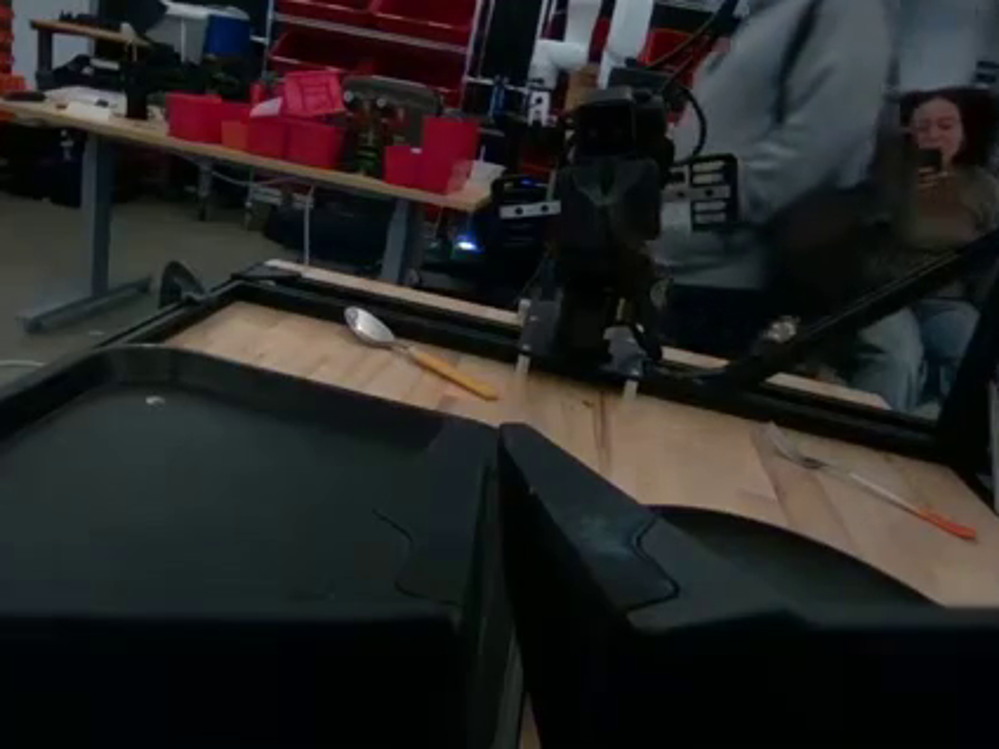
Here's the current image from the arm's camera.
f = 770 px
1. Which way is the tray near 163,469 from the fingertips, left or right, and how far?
About 182 mm to the left.
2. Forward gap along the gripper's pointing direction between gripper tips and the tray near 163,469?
324 mm ahead.
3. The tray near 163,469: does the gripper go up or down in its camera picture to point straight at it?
Direction: down.
